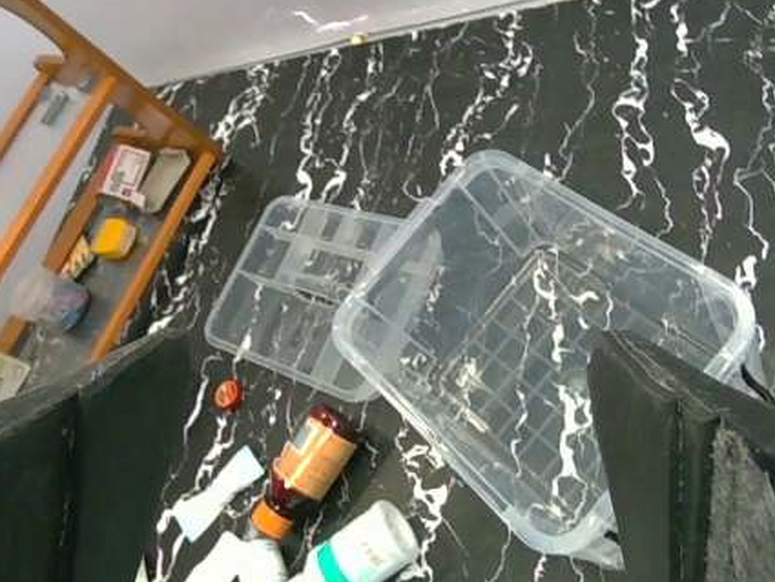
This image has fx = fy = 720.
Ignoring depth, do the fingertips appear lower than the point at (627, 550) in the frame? No.
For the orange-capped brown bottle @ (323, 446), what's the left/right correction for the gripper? 0.066 m to the left.
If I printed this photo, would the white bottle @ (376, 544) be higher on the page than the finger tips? No.
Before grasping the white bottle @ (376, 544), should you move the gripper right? No.
